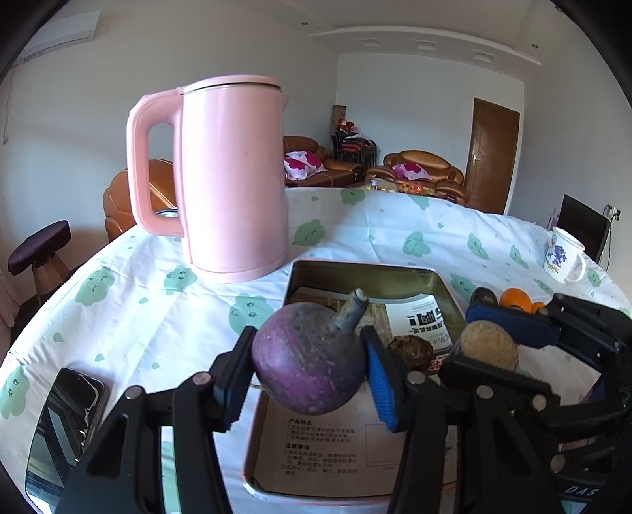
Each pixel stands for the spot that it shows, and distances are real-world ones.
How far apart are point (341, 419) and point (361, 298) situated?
0.348 ft

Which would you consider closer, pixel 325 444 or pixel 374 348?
pixel 374 348

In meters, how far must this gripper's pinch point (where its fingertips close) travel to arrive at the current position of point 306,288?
0.122

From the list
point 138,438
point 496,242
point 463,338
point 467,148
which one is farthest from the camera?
point 467,148

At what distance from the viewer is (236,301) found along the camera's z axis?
0.798ft

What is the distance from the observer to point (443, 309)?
20.2cm

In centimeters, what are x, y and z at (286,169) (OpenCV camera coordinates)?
(-24.9, -109.6, 245.4)

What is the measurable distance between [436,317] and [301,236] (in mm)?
234

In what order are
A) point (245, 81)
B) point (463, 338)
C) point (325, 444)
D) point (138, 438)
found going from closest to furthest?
point (138, 438) < point (463, 338) < point (325, 444) < point (245, 81)

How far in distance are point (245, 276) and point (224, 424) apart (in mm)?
218

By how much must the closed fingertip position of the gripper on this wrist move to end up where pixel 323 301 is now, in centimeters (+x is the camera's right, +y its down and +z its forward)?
(1.4, -0.4, 11.2)

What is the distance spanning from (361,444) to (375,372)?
81 mm

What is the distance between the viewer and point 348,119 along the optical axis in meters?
3.928

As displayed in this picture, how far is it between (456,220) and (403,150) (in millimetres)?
4071

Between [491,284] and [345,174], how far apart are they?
300.1cm

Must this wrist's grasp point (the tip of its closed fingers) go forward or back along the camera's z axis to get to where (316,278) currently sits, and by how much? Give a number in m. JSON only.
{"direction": "forward", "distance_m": 0.115}

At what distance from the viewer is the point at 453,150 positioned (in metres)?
3.191

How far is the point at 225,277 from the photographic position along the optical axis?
269 mm

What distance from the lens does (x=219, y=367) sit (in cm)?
8.3

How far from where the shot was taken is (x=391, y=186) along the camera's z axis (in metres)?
2.102

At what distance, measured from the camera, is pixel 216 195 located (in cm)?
22.7

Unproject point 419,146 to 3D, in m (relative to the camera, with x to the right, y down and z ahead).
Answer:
(1.921, -2.147, 3.483)

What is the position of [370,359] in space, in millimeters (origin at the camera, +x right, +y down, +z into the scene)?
(26, 38, 95)

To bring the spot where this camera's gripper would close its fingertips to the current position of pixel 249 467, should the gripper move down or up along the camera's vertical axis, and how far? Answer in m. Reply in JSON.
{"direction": "down", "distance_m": 0.062}

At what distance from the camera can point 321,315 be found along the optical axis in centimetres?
9.5

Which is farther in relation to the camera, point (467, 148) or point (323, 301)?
point (467, 148)
